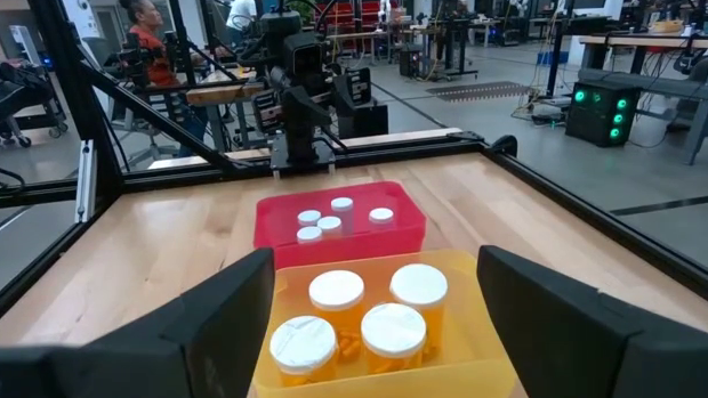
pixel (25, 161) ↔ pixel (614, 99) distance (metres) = 4.88
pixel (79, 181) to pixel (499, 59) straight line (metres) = 5.41
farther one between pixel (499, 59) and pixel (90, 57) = pixel (499, 59)
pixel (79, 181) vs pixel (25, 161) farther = pixel (25, 161)
